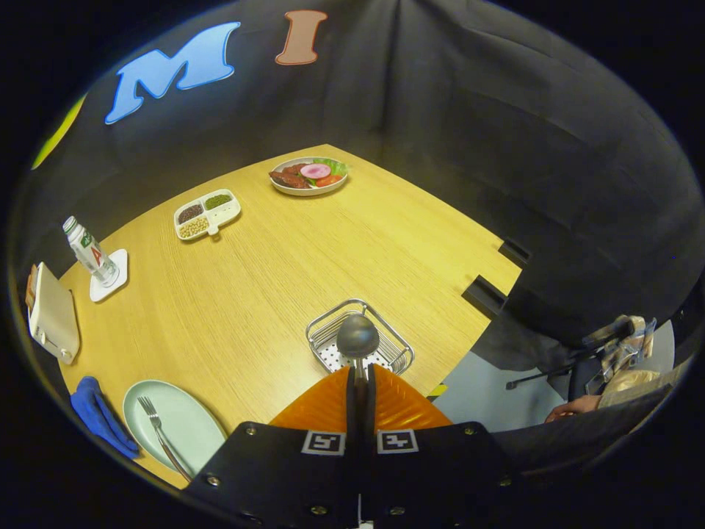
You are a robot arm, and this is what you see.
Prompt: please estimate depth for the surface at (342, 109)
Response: It's about 70.3 cm away.

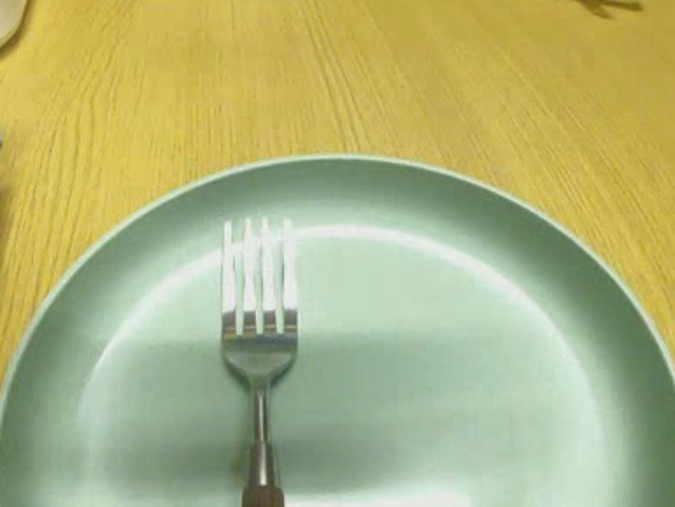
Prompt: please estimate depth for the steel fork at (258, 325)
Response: It's about 17.1 cm away.

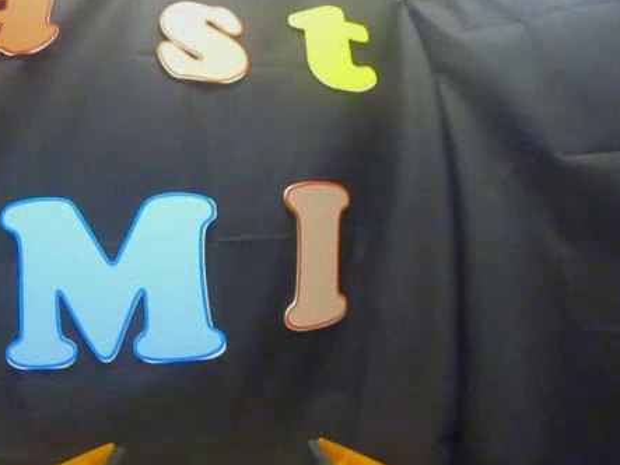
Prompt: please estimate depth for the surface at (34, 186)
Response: It's about 59.1 cm away.

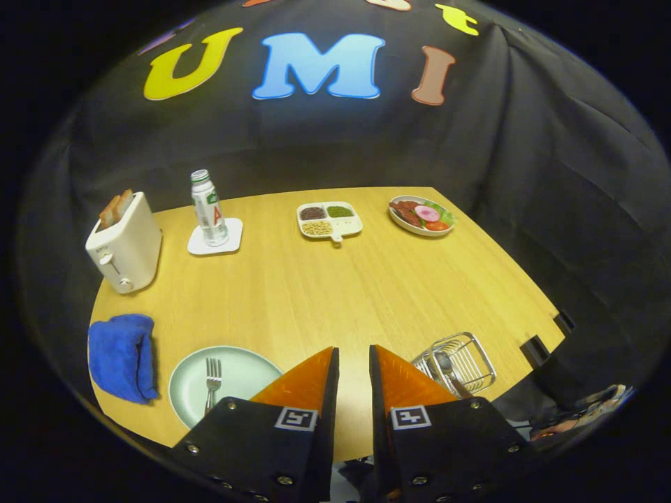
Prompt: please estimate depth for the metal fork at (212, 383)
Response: It's about 24.0 cm away.

